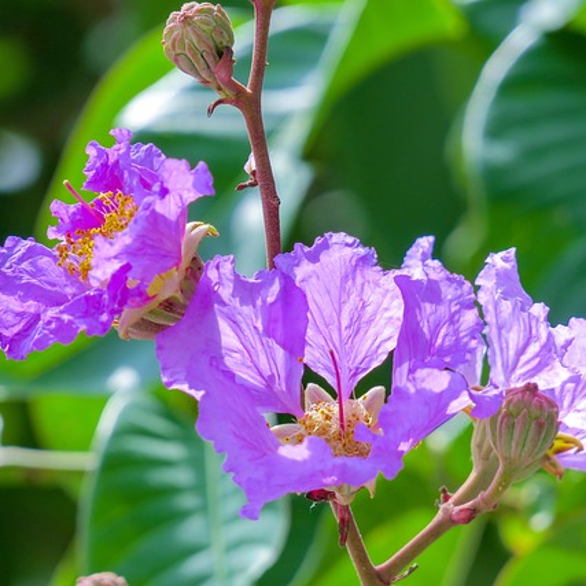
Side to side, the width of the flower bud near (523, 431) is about 1.3cm.
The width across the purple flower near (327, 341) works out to 5.9cm.
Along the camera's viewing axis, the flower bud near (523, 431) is 38.9cm out.
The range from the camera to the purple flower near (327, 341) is 41.1cm.
